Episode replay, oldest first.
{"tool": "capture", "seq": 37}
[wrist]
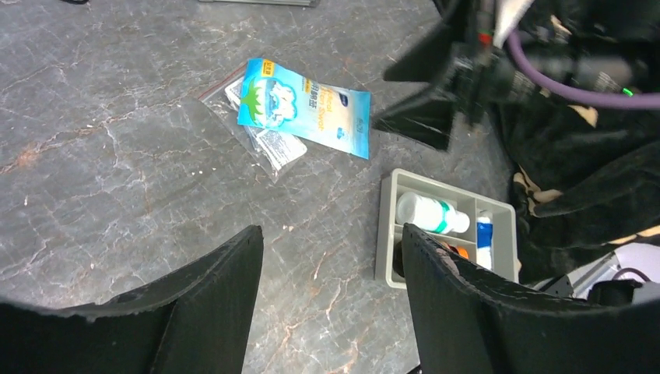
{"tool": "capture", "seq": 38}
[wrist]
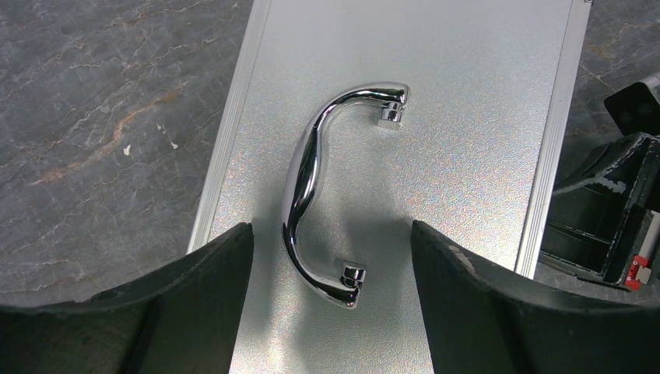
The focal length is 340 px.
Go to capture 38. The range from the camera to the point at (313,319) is 15.0 centimetres.
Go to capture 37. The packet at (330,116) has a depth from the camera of 40.9 centimetres.
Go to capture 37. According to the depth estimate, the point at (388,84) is 49.2 centimetres from the camera.
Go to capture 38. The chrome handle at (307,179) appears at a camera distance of 14.7 centimetres.
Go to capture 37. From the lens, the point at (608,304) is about 43.9 centimetres away.
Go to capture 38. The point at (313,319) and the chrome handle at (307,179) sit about 6.3 centimetres from each other.
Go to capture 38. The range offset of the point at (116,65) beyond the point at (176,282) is 24.7 centimetres.
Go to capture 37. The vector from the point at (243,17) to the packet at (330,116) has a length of 15.7 centimetres.
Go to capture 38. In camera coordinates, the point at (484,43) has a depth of 15.5 centimetres.
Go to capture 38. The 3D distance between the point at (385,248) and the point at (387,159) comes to 4.0 centimetres.
